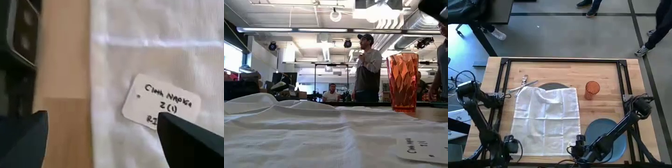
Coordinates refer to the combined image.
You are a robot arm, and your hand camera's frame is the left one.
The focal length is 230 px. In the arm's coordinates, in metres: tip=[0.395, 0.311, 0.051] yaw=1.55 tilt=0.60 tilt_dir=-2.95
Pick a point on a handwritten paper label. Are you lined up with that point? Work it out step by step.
Handwritten paper label: at (160, 105)
Going straight down, the gripper lands at: (108, 125)
Error right in the image ≈ 0.039 m
Error up in the image ≈ 0.015 m
Image right, in the arm's axes = (cos(yaw), sin(yaw)) = (cos(1.55), sin(1.55)) = (0.021, 1.000)
Image up, in the arm's axes = (-sin(yaw), cos(yaw)) = (-1.000, 0.021)
Move = error right × image right + error up × image up = 0.039 × (0.021, 1.000) + 0.015 × (-1.000, 0.021) = (-0.014, 0.039) m
Target = tip + move = (0.395, 0.311) + (-0.014, 0.039) = (0.381, 0.350) m
Distance to move = √((-0.014)² + 0.039²) = 0.041 m
Lined up (within 0.02 m)? 0.041 ≥ 0.02, so no
